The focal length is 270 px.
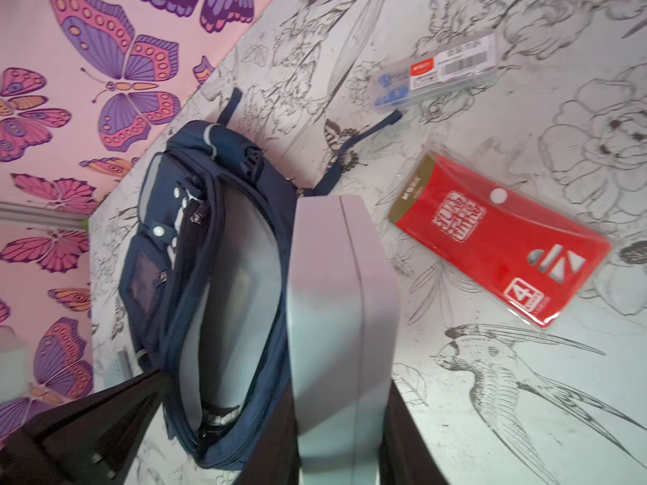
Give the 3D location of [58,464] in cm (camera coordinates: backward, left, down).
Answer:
(-17.4, 15.7, 12.4)

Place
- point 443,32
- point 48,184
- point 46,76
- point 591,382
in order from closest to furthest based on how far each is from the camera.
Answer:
1. point 591,382
2. point 443,32
3. point 46,76
4. point 48,184

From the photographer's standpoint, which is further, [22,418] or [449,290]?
[22,418]

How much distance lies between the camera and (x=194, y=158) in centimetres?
39.6

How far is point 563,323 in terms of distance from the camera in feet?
0.674

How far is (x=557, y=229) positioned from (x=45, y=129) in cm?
84.6

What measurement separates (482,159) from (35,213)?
1021mm

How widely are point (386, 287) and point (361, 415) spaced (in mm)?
35

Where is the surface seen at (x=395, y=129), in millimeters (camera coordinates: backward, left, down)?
(-300, -81, -118)

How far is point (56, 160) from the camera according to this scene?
638mm

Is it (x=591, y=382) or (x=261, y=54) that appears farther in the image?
(x=261, y=54)

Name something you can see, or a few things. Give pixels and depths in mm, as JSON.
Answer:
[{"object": "red packet", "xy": [498, 239], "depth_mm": 228}, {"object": "pen case", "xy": [435, 72], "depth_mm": 262}]

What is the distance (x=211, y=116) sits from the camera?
0.505m

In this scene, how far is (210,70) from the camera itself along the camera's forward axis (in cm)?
54.9

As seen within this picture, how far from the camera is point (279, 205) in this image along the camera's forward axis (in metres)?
0.304

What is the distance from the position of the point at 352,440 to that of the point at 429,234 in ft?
0.711

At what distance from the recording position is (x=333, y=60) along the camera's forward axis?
35.9 centimetres

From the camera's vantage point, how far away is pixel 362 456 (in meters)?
0.078
